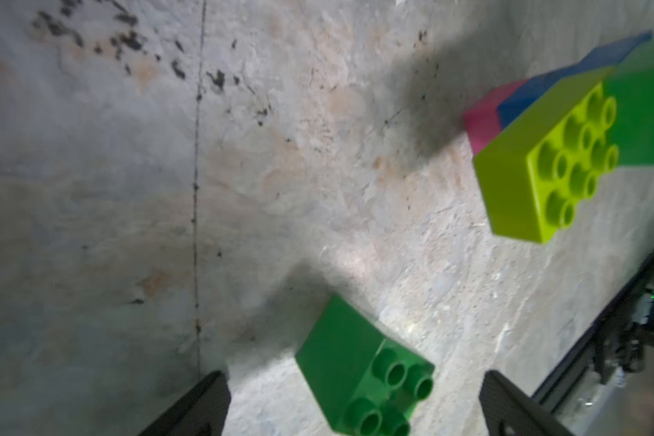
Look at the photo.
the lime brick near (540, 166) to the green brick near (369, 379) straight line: 0.081 meters
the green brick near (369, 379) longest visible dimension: 0.047 meters
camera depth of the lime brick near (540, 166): 0.079 meters
